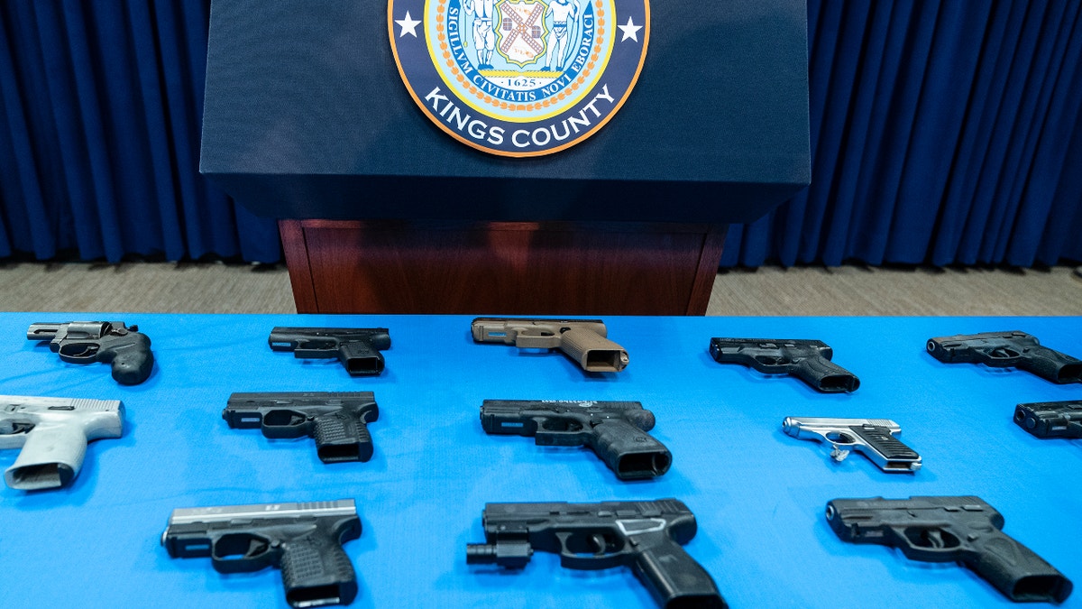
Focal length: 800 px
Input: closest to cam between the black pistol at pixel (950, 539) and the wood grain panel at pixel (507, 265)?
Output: black pistol
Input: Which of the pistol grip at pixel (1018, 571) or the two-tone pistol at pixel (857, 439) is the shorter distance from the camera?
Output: pistol grip
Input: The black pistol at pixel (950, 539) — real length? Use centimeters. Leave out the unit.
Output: 20.0
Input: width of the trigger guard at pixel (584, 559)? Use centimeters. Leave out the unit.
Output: 1.2
